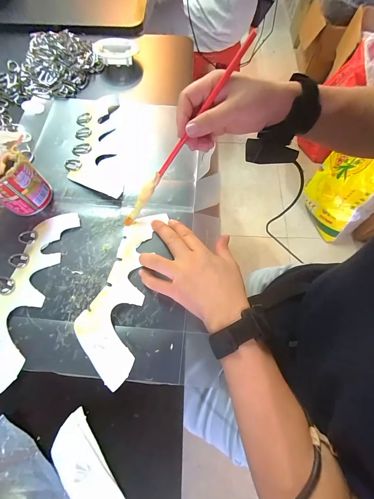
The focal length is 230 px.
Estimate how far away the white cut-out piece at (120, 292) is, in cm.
29.4
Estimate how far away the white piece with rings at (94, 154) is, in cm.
37.9
